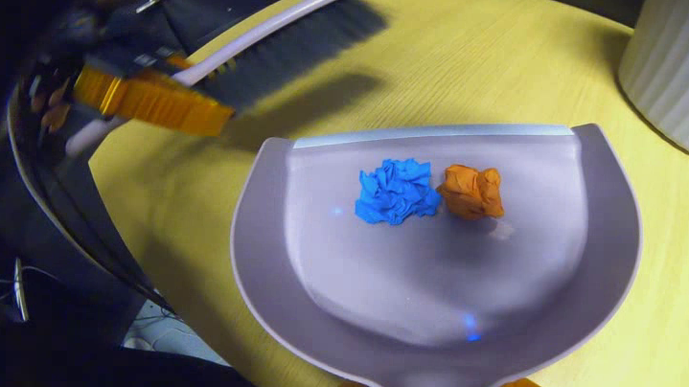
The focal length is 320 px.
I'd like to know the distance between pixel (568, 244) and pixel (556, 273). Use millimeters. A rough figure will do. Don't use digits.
Twenty-one millimetres
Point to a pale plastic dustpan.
(435, 259)
